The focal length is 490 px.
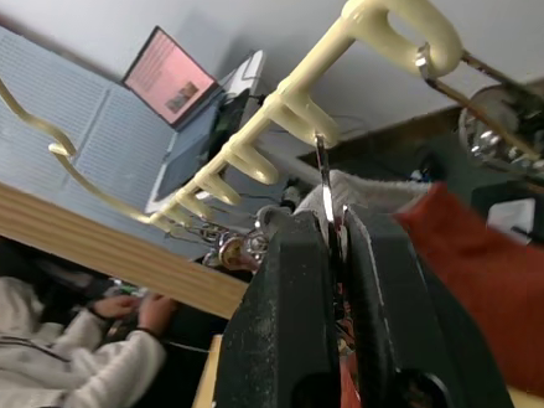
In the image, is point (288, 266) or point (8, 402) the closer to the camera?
point (288, 266)

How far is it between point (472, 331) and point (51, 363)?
104.1cm

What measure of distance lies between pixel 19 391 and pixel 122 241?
519 mm

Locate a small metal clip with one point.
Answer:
[322,164]

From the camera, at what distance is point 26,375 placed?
3.013 feet

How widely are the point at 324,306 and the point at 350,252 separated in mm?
20

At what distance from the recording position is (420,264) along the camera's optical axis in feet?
0.25

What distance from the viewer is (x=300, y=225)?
3.47 inches

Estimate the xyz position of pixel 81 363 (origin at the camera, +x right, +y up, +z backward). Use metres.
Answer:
(-0.378, -0.316, -0.998)

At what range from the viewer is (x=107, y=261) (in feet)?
1.69

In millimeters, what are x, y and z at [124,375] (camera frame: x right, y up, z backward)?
(-281, -326, -961)

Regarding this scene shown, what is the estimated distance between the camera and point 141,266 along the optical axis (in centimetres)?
53.4

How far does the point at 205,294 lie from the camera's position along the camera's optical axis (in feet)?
1.85

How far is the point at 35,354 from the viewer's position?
96.0 centimetres

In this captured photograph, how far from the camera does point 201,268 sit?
574 millimetres

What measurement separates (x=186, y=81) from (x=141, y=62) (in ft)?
0.54
